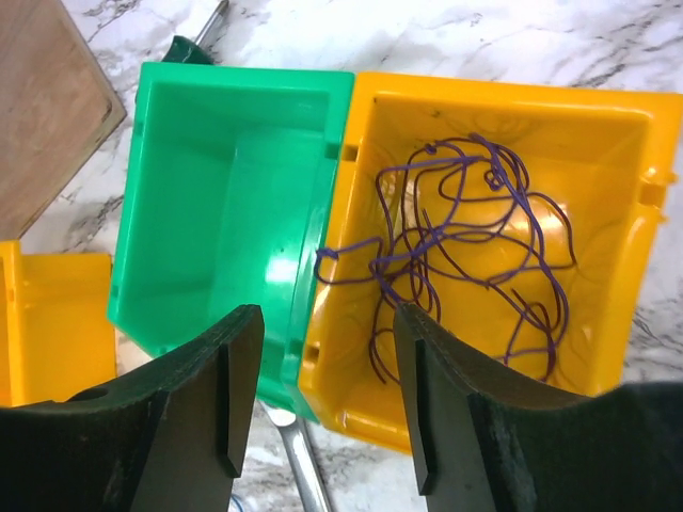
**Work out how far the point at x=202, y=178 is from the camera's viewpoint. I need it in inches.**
10.3 inches.

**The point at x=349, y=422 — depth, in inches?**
8.4 inches.

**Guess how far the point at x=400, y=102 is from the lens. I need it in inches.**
6.7 inches.

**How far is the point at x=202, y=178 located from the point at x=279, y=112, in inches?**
2.7 inches.

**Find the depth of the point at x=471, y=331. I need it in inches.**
9.2 inches.

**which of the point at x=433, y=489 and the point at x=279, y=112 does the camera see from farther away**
The point at x=279, y=112.

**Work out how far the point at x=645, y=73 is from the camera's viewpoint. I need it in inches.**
8.2 inches.

